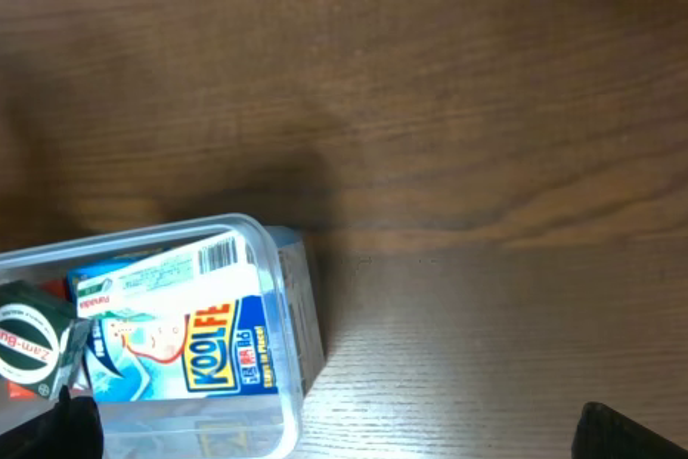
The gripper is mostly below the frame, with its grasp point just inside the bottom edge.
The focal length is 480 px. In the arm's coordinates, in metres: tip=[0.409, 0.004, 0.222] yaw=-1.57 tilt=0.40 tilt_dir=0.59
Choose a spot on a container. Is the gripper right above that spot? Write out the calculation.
Container: pixel (220, 430)
Spot straight below the gripper: (417, 282)
Error right in the image ≈ -0.121 m
Error up in the image ≈ -0.095 m
Image right, in the arm's axes = (cos(yaw), sin(yaw)) = (cos(-1.57), sin(-1.57)) = (0.001, -1.000)
Image up, in the arm's axes = (-sin(yaw), cos(yaw)) = (1.000, 0.001)
Move = error right · image right + error up · image up = -0.121 · (0.001, -1.000) + (-0.095) · (1.000, 0.001) = (-0.095, 0.121) m
Target = tip + move = (0.409, 0.004) + (-0.095, 0.121) = (0.314, 0.125) m
Distance to move = √((-0.095)² + 0.121²) = 0.154 m
Lined up (within 0.02 m)? 0.154 ≥ 0.02, so no
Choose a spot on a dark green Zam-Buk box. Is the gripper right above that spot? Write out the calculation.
Dark green Zam-Buk box: pixel (34, 338)
Spot straight below the gripper: (417, 282)
Error right in the image ≈ -0.249 m
Error up in the image ≈ -0.039 m
Image right, in the arm's axes = (cos(yaw), sin(yaw)) = (cos(-1.57), sin(-1.57)) = (0.001, -1.000)
Image up, in the arm's axes = (-sin(yaw), cos(yaw)) = (1.000, 0.001)
Move = error right · image right + error up · image up = -0.249 · (0.001, -1.000) + (-0.039) · (1.000, 0.001) = (-0.039, 0.249) m
Target = tip + move = (0.409, 0.004) + (-0.039, 0.249) = (0.370, 0.253) m
Distance to move = √((-0.039)² + 0.249²) = 0.252 m
Lined up (within 0.02 m)? 0.252 ≥ 0.02, so no
